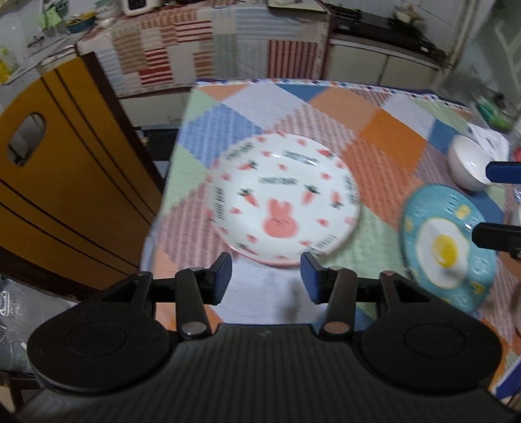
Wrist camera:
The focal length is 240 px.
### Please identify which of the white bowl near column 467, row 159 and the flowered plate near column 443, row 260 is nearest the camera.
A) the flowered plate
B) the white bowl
A

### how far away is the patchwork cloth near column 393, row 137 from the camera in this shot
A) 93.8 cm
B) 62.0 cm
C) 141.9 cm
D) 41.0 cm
D

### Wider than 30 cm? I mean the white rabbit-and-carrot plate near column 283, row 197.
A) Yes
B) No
B

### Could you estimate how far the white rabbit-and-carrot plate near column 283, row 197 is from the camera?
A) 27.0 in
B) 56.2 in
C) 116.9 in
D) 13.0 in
D

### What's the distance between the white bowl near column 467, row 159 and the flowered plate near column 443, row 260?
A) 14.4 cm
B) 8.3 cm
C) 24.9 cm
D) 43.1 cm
C

